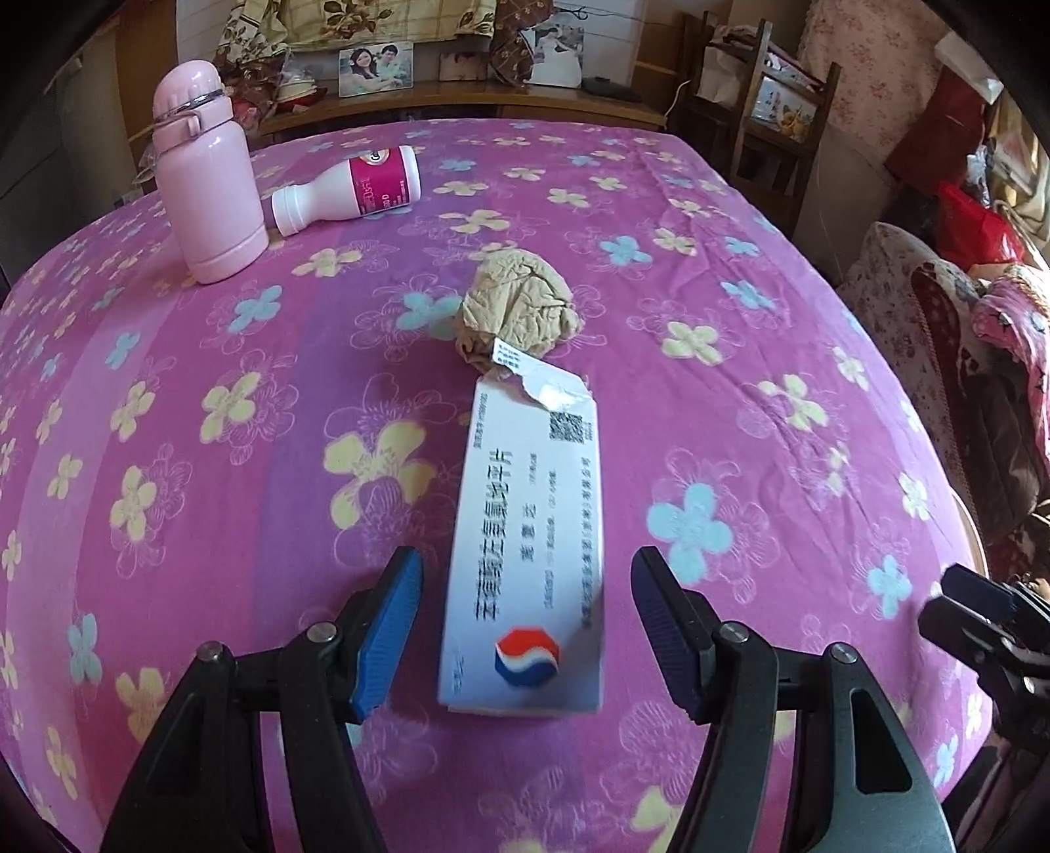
(1) Determine whether the white medicine carton is narrower than 8.3 centimeters. Yes or no?
Solution: Yes.
(2) Identify whichever of the crumpled beige paper wad and the desk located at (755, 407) lies farther from the camera.
Solution: The desk.
(3) What's the z-distance of the white medicine carton from the camera? (Unit: centimeters)
Solution: Approx. 11.5 centimeters.
